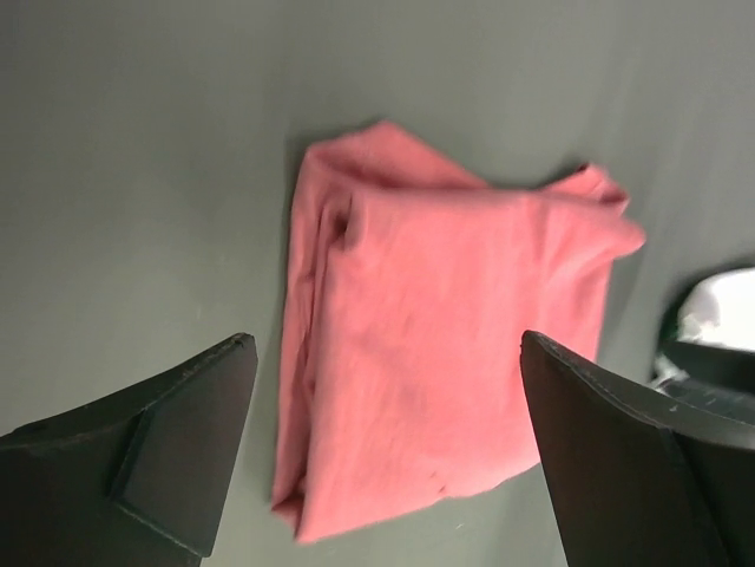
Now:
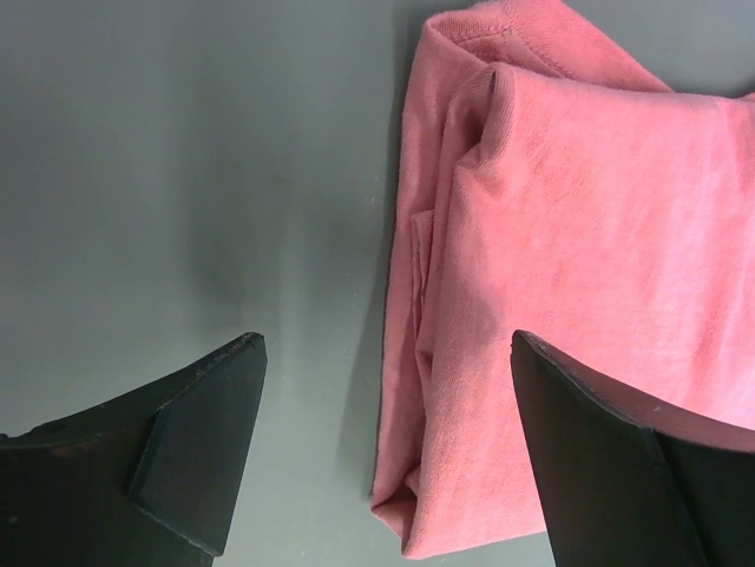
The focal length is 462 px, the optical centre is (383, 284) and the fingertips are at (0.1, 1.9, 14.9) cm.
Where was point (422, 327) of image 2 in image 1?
[309, 362]
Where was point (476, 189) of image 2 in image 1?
[343, 268]
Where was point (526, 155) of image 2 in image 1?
[378, 244]
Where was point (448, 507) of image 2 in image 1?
[328, 499]
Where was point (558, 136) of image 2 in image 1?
[400, 230]
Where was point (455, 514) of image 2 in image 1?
[334, 504]
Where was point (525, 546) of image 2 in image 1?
[389, 528]
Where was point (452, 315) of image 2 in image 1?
[329, 354]
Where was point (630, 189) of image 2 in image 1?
[455, 262]
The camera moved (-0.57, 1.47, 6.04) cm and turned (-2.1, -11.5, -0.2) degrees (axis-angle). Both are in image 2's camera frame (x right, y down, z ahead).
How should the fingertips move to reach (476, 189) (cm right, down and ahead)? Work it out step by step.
In image 1: (343, 268)
Lens distortion: small
Corrected for the turn = (343, 268) rotated by (2.1, 11.5, 0.2) degrees = (436, 251)
Parallax in y = 251 - 189 = 62 px
Pixels from centre = 251 - 284 = -33 px
Depth = (focal length * move down - pixels from centre * move ahead) / parallax = (462 * 1.47 - (-33) * 6.04) / 62 = (679.14 - (-199.32)) / 62 = 878.46 / 62 = 14.2 cm
Right of the camera = (x - centre x) * depth / focal length = (476 - 383) * 14.2 / 462 = 2.9 cm
Down from the camera = (y - centre y) * depth / focal length = (189 - 284) * 14.2 / 462 = -2.9 cm
From the fingertips = (right, down, depth) - fingertips = (2.9, -2.9, 14.2) - (0.1, 1.9, 14.9) = (2.8, -4.8, -0.7) cm
Is that point where the fingertips would close? no
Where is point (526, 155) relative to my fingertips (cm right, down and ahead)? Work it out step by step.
In image 1: (378, 244)
Lens distortion: small
Corrected for the turn = (378, 244) rotated by (2.1, 11.5, 0.2) degrees = (472, 226)
Parallax in y = 226 - 155 = 71 px
Pixels from centre = 226 - 284 = -58 px
Depth = (focal length * move down - pixels from centre * move ahead) / parallax = (462 * 1.47 - (-58) * 6.04) / 71 = (679.14 - (-350.32)) / 71 = 1029.46 / 71 = 14.5 cm
Right of the camera = (x - centre x) * depth / focal length = (526 - 383) * 14.5 / 462 = 4.5 cm
Down from the camera = (y - centre y) * depth / focal length = (155 - 284) * 14.5 / 462 = -4.0 cm
From the fingertips = (right, down, depth) - fingertips = (4.5, -4.0, 14.5) - (0.1, 1.9, 14.9) = (4.4, -5.9, -0.4) cm
Is that point where the fingertips would close? no
